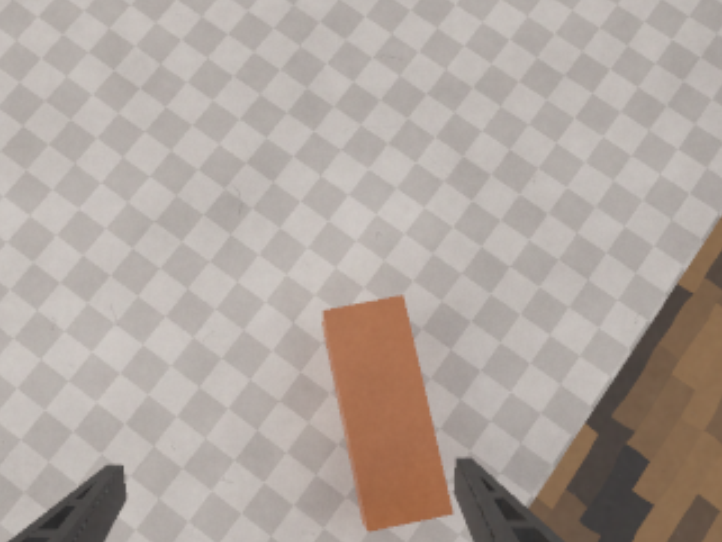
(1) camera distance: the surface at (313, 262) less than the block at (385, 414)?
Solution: no
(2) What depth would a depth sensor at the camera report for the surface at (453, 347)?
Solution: around 0.226 m
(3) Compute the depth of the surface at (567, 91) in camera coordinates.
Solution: around 0.260 m
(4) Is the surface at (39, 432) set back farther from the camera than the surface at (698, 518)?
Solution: no
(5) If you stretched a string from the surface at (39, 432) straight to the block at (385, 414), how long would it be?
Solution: around 0.121 m
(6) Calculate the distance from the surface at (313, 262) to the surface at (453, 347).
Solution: around 0.060 m
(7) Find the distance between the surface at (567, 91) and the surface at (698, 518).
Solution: around 1.090 m
